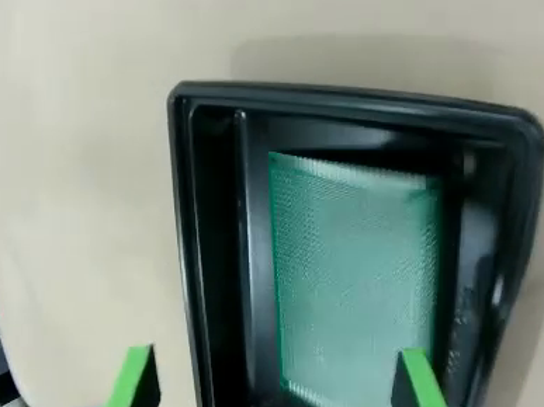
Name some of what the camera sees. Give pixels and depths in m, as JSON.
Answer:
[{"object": "tray", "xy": [191, 270], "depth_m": 0.216}, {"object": "BCB", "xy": [360, 282], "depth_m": 0.199}]

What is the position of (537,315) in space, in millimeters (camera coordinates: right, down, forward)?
(95, 39, 159)

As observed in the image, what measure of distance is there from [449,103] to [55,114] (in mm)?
262

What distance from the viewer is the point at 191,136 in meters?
0.197

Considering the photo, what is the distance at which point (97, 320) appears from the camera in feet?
1.120

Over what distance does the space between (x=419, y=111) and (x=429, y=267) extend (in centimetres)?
6.7

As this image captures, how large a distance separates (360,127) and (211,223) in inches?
3.06

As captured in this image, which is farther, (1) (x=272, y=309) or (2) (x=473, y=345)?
(1) (x=272, y=309)

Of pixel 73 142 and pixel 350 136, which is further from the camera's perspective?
pixel 73 142

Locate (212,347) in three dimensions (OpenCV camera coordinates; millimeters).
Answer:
(-28, 68, 230)

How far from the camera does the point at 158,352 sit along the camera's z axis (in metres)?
0.305

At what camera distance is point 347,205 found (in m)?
0.192

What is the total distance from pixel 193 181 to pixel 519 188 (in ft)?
0.416

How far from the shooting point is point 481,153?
0.153m

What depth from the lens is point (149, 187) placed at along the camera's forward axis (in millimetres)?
264

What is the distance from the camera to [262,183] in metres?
0.215

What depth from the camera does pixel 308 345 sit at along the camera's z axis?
225 millimetres

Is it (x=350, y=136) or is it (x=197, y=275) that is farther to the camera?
(x=197, y=275)
